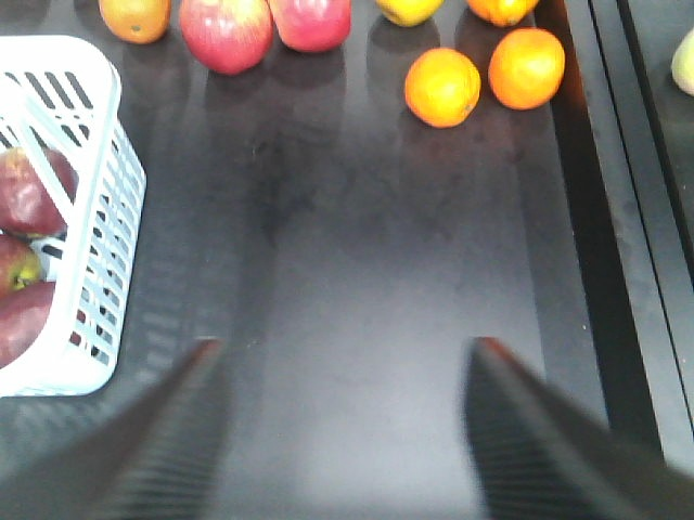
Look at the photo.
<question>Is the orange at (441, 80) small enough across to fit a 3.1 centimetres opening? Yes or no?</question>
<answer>no</answer>
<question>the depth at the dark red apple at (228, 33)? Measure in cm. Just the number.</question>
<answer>52.9</answer>
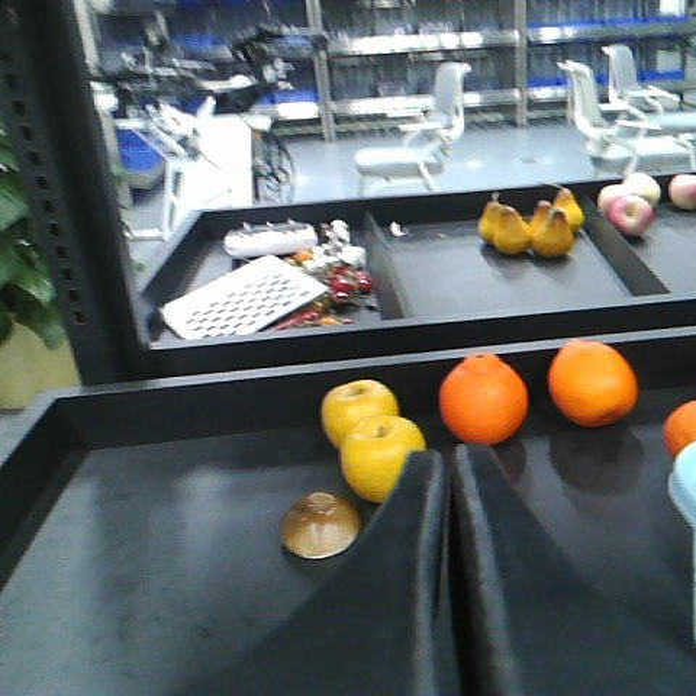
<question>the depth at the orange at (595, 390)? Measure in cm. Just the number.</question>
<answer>74.2</answer>
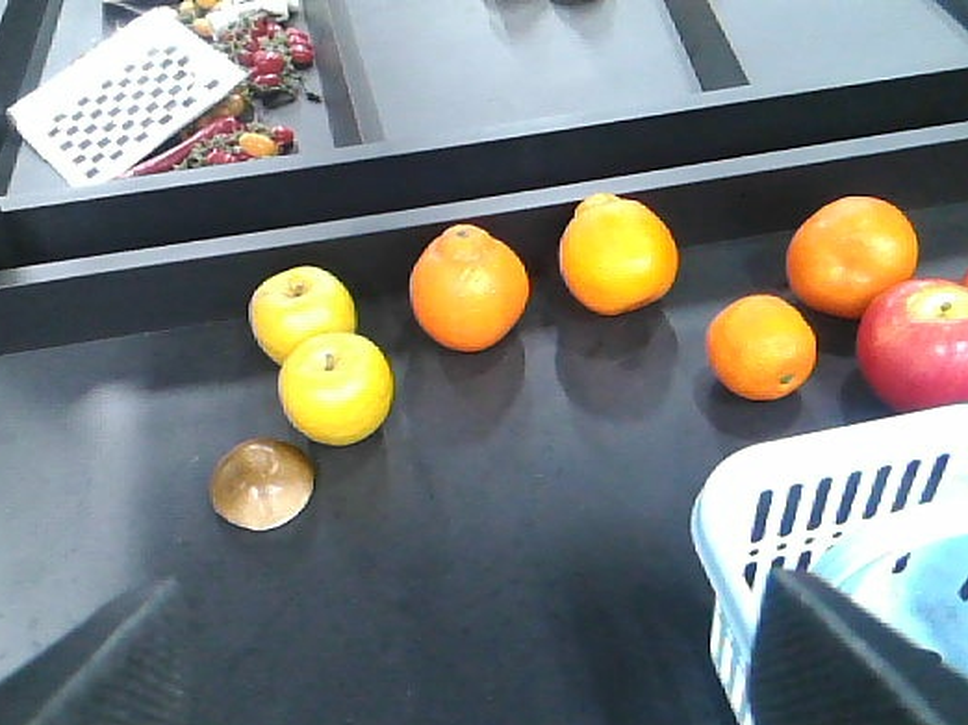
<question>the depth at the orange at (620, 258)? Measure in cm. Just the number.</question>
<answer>68.9</answer>
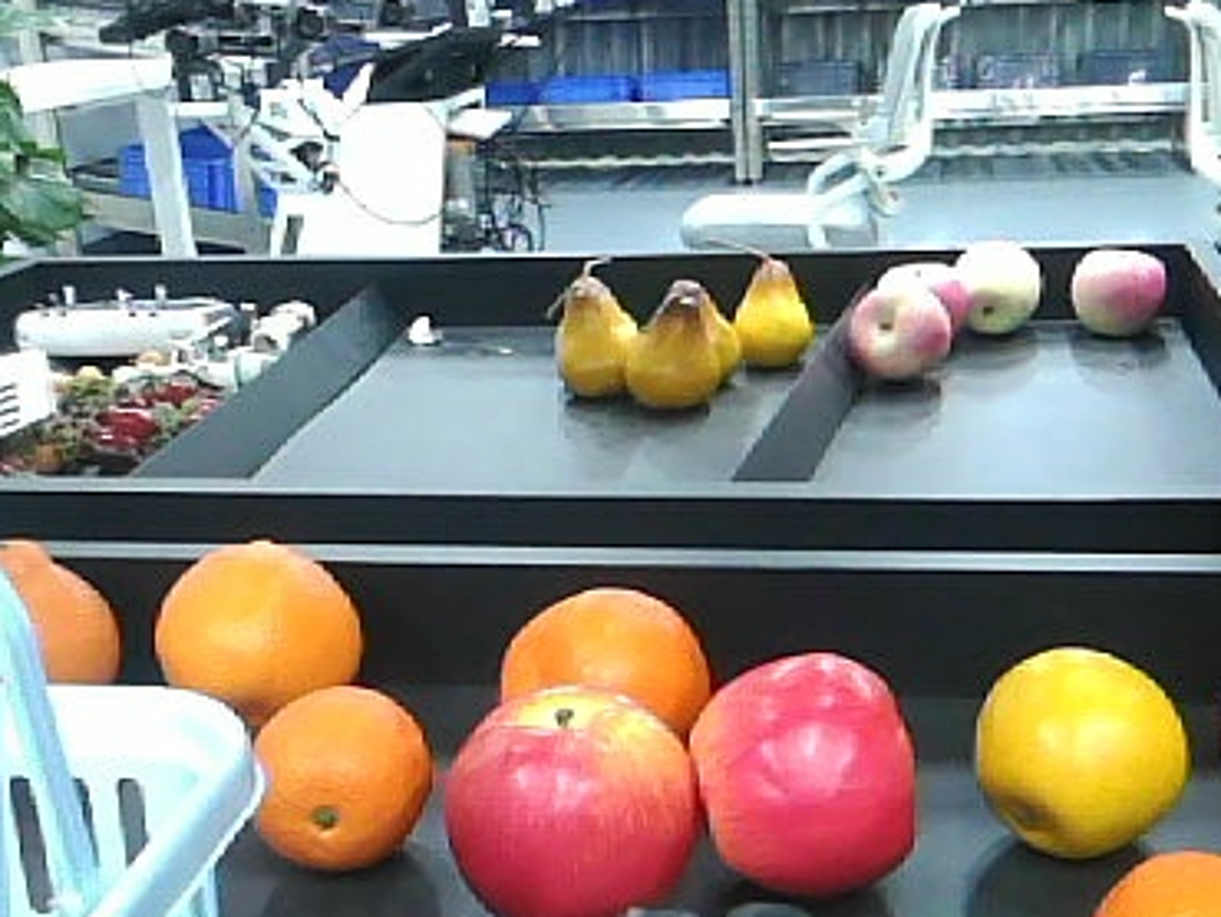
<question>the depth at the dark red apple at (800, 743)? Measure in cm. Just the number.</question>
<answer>58.8</answer>
